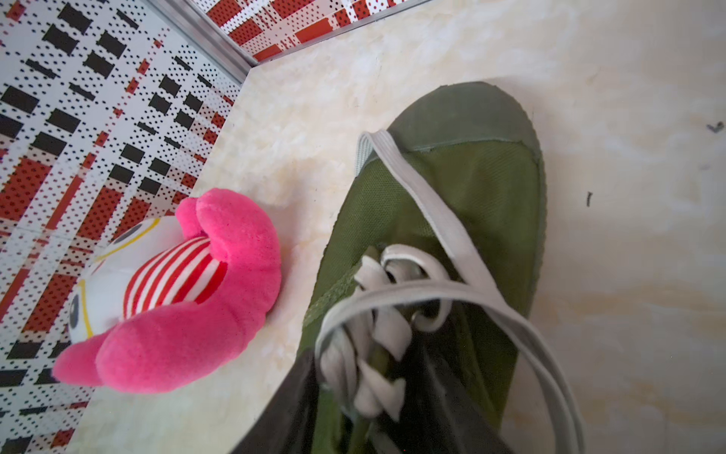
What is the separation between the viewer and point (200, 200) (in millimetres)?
171

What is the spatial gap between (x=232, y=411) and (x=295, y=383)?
0.154m

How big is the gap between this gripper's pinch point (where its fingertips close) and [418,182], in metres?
0.078

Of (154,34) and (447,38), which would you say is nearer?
(447,38)

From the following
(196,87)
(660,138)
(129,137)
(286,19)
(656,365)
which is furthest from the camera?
(196,87)

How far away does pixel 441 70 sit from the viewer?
19.1cm

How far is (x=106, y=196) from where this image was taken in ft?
1.172

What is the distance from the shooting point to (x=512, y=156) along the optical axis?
11.5 centimetres

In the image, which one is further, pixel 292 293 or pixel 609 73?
pixel 292 293

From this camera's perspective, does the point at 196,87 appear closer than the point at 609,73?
No

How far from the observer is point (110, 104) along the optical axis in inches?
13.71

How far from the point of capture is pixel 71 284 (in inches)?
13.29

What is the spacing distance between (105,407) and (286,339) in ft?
0.907

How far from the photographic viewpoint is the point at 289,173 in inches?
9.83

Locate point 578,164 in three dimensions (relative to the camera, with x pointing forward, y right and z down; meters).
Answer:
(0.122, 0.102, -0.026)

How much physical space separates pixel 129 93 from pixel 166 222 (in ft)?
0.909

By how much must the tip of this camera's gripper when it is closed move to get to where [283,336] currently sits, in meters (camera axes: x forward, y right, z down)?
(0.084, -0.058, 0.024)

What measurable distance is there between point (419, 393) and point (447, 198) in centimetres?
7.3

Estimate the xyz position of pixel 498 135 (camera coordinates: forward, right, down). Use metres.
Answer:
(0.121, 0.063, -0.039)

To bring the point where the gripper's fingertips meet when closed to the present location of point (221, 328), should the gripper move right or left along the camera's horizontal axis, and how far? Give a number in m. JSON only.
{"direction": "left", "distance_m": 0.089}

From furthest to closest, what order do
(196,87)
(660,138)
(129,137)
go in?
(196,87) > (129,137) > (660,138)

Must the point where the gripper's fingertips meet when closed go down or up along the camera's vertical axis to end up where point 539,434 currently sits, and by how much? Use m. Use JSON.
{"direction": "down", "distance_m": 0.025}

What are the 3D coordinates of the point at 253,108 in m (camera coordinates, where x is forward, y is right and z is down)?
(0.357, -0.156, -0.151)

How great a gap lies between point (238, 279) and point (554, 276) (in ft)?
0.590

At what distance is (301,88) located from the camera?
30.3 centimetres

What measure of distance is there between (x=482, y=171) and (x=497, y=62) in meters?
0.098

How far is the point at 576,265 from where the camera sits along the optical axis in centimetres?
10.9
